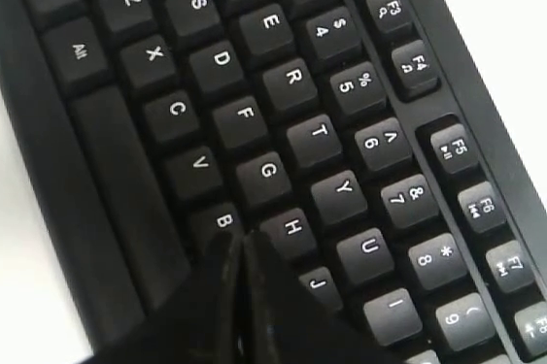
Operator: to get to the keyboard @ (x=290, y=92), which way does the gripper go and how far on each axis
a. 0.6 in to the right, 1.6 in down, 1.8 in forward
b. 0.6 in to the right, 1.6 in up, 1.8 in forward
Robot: b.
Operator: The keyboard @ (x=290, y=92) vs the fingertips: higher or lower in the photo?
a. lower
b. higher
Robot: b.
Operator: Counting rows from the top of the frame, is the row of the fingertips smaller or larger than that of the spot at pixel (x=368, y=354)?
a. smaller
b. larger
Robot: a.
